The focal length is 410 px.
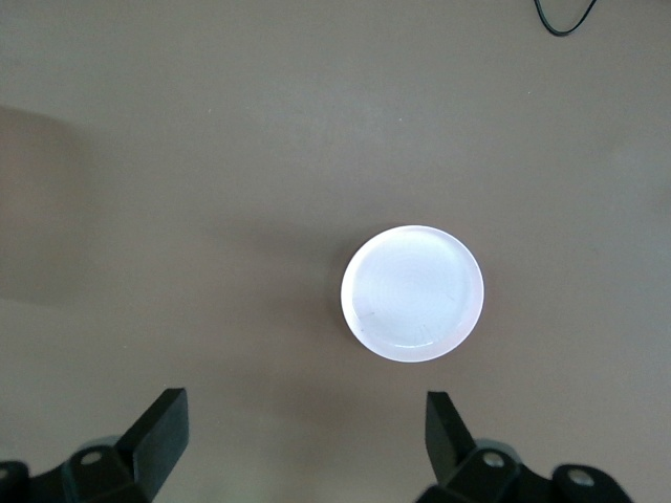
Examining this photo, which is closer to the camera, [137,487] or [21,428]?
[137,487]

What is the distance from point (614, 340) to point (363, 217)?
0.381m

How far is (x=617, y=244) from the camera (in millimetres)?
523

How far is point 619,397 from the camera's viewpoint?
56.0cm

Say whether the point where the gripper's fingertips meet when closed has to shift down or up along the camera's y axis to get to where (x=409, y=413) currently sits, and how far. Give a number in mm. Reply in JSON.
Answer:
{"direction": "down", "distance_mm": 168}

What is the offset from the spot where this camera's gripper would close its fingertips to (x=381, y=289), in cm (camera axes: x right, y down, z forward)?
(6.8, -1.1, 37.7)

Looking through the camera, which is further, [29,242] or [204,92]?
[29,242]

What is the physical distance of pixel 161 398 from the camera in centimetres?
13.8

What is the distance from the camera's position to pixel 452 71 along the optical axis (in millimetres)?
493

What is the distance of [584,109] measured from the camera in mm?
495

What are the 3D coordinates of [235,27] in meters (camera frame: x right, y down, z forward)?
(-0.126, -0.276, 0.492)

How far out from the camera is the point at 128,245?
54.6cm

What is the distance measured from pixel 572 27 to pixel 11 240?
2.538 feet

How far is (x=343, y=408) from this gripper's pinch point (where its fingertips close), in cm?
44.5

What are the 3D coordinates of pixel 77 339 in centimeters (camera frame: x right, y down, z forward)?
(-37.2, 12.2, 57.3)

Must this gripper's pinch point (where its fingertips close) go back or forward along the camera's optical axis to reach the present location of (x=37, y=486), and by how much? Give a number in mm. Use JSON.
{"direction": "back", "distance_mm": 63}

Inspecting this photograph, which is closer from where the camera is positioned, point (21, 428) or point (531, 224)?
point (531, 224)

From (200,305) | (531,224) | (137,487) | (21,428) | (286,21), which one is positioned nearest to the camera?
(137,487)

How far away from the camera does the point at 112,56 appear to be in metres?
0.503

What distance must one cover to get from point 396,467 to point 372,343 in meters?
0.203

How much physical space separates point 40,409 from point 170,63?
530mm

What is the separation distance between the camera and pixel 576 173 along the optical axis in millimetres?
509

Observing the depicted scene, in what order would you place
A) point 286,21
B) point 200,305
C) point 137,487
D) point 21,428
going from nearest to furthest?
point 137,487 < point 286,21 < point 200,305 < point 21,428

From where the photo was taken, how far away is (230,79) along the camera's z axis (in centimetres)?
50.3

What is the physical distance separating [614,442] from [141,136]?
774 millimetres

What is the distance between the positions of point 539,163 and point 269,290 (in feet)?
1.263

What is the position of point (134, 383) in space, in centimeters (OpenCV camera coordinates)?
(-29.4, 18.8, 58.2)
